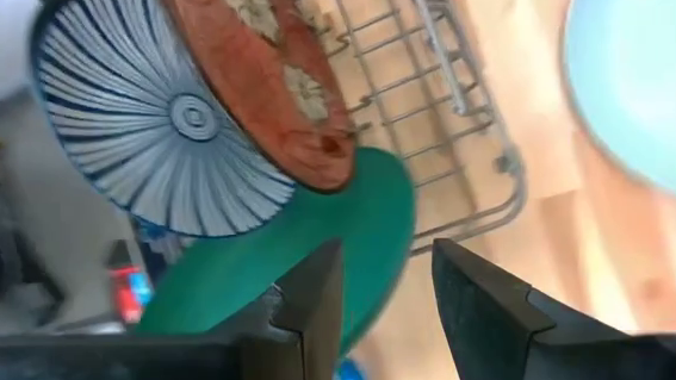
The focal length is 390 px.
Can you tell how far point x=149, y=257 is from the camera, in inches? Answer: ~49.2 in
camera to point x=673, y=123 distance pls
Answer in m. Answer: ~0.294 m
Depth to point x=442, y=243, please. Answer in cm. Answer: ~9.9 cm
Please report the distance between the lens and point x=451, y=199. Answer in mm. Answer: ~368 mm
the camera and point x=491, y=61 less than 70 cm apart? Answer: Yes
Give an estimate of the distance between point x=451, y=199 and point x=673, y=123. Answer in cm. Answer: ~18.6 cm
